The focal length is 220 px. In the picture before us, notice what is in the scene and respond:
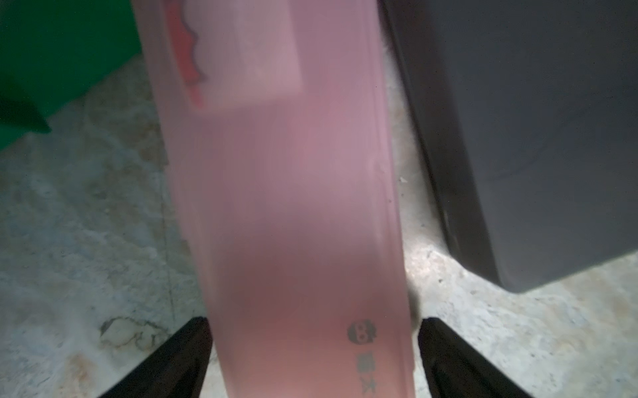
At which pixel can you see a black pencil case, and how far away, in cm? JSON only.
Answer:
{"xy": [535, 138], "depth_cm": 7.3}

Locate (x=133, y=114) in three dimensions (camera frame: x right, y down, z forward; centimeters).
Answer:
(-7.4, -3.3, 9.1)

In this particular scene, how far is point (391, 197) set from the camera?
0.307 feet

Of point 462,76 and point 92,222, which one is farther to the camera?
point 92,222

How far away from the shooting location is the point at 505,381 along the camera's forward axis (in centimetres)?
6.1

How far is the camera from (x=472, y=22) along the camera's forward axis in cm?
7.0

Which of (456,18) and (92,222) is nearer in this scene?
(456,18)

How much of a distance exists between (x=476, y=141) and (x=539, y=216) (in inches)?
1.25

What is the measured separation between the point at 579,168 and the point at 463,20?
60 mm

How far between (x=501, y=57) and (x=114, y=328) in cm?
18.5

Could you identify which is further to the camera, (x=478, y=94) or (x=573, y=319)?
(x=573, y=319)

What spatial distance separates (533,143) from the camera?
0.07m

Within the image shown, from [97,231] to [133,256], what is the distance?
0.70 inches

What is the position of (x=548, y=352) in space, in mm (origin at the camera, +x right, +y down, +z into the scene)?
(113, 69, 108)

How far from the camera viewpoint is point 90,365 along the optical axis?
0.348 feet

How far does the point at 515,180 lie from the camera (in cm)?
7.4

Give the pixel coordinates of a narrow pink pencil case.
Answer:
(276, 206)

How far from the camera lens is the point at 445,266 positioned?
0.335ft

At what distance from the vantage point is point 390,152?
9.3 cm
